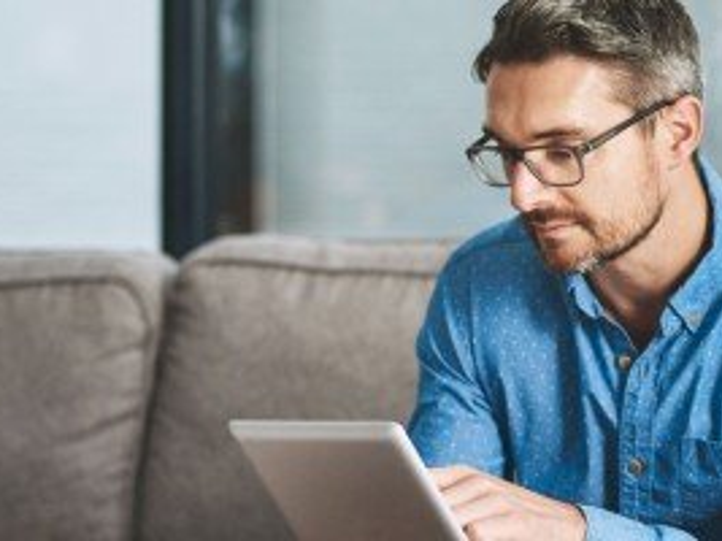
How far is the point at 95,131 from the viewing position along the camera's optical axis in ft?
10.4

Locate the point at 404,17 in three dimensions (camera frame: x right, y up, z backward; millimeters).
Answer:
(66, 384, -3072)

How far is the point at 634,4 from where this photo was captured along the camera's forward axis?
5.73 ft

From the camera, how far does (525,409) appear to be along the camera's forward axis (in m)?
1.91

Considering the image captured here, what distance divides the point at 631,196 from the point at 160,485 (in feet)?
3.02

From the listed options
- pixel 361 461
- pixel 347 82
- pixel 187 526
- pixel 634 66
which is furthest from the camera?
pixel 347 82

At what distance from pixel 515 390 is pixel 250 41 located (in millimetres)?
1355

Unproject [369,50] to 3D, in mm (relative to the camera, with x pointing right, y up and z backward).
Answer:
(12, 337, -3094)

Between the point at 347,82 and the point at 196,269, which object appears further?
the point at 347,82

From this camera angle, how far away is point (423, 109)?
10.1 ft

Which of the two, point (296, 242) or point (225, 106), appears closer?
point (296, 242)

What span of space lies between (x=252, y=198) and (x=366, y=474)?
1.74 meters

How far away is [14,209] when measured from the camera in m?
3.22

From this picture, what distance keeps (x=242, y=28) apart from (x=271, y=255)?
2.25 feet

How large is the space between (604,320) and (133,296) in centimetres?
85

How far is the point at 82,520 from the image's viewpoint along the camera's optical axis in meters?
2.45

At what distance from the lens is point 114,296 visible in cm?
253

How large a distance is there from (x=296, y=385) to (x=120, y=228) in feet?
2.73

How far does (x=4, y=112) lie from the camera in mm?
3207

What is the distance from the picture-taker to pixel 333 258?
253 cm

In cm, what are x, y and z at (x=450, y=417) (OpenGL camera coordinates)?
(8, -14, -189)

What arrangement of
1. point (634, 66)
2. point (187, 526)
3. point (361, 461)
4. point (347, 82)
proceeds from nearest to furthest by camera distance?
1. point (361, 461)
2. point (634, 66)
3. point (187, 526)
4. point (347, 82)

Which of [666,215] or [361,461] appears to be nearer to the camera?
[361,461]
